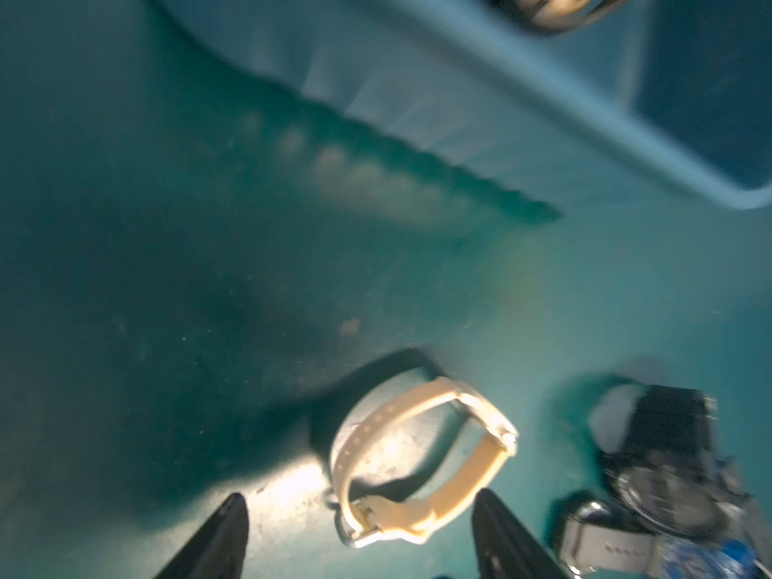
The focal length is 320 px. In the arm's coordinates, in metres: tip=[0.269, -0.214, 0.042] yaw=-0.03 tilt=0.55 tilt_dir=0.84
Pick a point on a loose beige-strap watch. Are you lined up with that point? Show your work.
Loose beige-strap watch: at (396, 411)
Where the gripper would land: (332, 446)
Offset right in the image ≈ 0.023 m
Offset up in the image ≈ 0.013 m
Image right, in the arm's axes = (cos(yaw), sin(yaw)) = (cos(-0.03), sin(-0.03)) = (1.000, -0.030)
Image up, in the arm's axes = (-sin(yaw), cos(yaw)) = (0.030, 1.000)
Move = offset right × image right + offset up × image up = 0.023 × (1.000, -0.030) + 0.013 × (0.030, 1.000) = (0.023, 0.012) m
Goal = tip + move = (0.269, -0.214) + (0.023, 0.012) = (0.292, -0.202) m
Distance to move = √(0.023² + 0.012²) = 0.026 m
Lined up (within 0.02 m)? 0.026 ≥ 0.02, so no
